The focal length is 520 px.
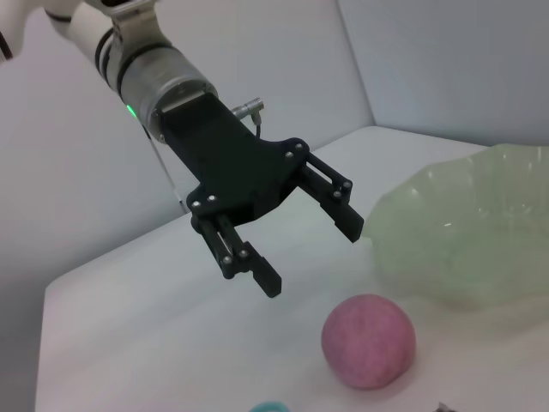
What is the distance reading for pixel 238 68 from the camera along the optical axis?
32.84 inches

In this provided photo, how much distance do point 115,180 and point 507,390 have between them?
2.132ft

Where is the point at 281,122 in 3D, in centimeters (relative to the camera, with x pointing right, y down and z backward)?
(0.3, -14.4, -88.4)

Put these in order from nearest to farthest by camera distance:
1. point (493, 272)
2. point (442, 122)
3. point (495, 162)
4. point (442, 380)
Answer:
point (442, 380) → point (493, 272) → point (495, 162) → point (442, 122)

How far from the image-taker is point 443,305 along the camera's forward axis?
1.406 ft

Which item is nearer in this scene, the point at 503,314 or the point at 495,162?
the point at 503,314

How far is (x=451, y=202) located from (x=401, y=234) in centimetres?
7.0

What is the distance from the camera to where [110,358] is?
0.54 m

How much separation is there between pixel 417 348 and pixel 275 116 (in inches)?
22.03

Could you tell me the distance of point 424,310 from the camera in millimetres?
431

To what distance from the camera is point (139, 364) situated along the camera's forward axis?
50.9cm

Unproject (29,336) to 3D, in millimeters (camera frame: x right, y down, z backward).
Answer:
(-394, 204, -824)

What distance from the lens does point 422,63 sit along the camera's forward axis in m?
0.73

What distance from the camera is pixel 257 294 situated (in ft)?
1.79

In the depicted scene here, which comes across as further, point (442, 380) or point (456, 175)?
point (456, 175)

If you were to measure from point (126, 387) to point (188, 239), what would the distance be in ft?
0.97

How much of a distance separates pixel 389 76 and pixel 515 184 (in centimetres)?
36.7

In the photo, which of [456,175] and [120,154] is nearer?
[456,175]

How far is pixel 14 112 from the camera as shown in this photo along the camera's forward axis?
74.3 cm

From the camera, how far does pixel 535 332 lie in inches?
14.55

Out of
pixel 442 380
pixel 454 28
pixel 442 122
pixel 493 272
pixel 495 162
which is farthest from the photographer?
pixel 442 122

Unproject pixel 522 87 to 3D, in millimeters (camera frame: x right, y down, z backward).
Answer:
(276, -136, -598)

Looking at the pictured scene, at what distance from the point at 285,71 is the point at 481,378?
2.051ft
